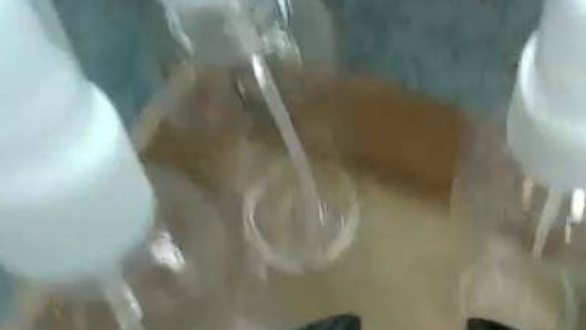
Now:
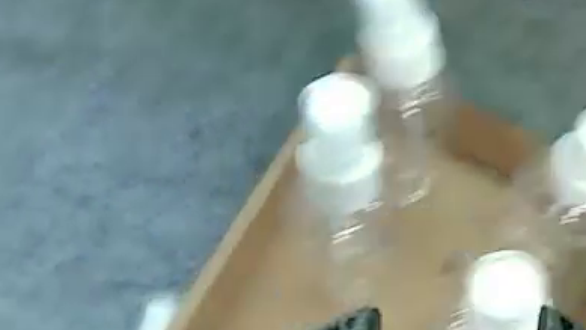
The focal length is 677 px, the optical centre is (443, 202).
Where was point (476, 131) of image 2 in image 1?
[403, 133]
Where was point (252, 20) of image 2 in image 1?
[71, 24]
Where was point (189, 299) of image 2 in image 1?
out of view
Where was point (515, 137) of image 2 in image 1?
[463, 132]
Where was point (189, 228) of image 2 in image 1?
out of view
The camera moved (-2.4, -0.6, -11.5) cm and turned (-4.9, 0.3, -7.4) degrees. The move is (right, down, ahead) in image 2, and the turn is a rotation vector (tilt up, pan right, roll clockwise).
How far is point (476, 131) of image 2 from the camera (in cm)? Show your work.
In image 1: (403, 133)
Lens distortion: small
Corrected for the turn = (403, 133) rotated by (4.9, -0.3, 7.4) degrees = (412, 69)
Disparity in x = 412 − 476 = -64 px
Pixels from centre = 412 − 443 = -31 px
Depth = (focal length × move right − pixels from centre × move ahead) ÷ disparity = (677 × (-2.4) − (-31) × (-11.5)) ÷ (-64) = (-1624.8 − 356.5) ÷ (-64) = -1981.3 ÷ (-64) = 31.0 cm
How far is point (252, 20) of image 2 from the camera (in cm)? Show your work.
In image 1: (71, 24)
Lens distortion: small
Corrected for the turn = (71, 24) rotated by (4.9, -0.3, 7.4) degrees = (86, -89)
Disparity in x = 86 − 252 = -166 px
Pixels from centre = 86 − 443 = -357 px
Depth = (focal length × move right − pixels from centre × move ahead) ÷ disparity = (677 × (-2.4) − (-357) × (-11.5)) ÷ (-166) = (-1624.8 − 4105.5) ÷ (-166) = -5730.3 ÷ (-166) = 34.5 cm
